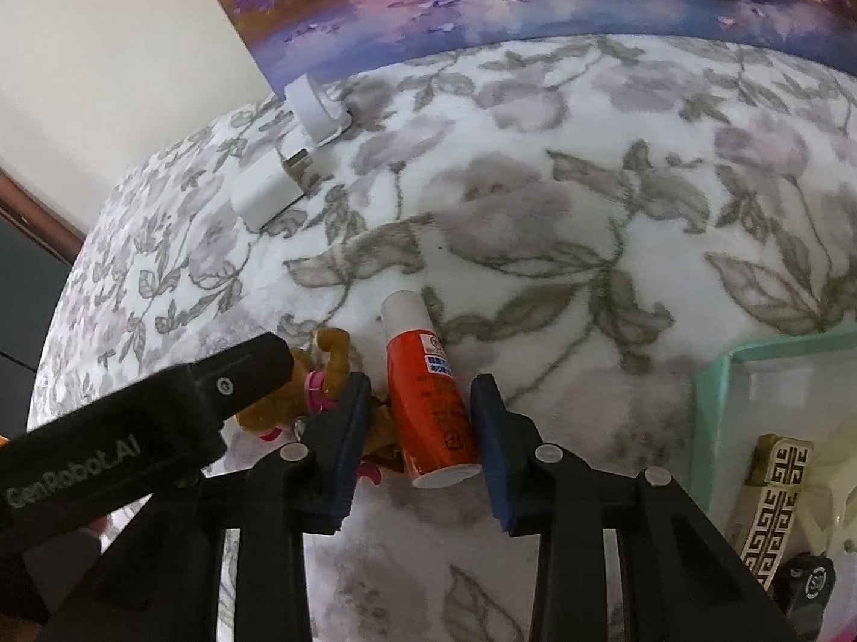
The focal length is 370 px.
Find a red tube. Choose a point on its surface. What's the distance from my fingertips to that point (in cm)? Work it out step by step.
Where the fingertips would meet: at (419, 387), depth ≈ 12.9 cm
Red tube: at (431, 397), depth ≈ 11.2 cm
Ahead = object depth − fingertip depth = 11.2 − 12.9 = -1.7 cm
Right of the fingertips ≈ 0.4 cm
Down from the fingertips ≈ -0.1 cm
Total distance = √(ahead² + right² + down²) = √((-1.7)² + 0.4² + (-0.1)²) = 1.7 cm
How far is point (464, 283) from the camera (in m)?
0.152
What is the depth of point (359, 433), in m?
0.092
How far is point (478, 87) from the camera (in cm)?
21.0
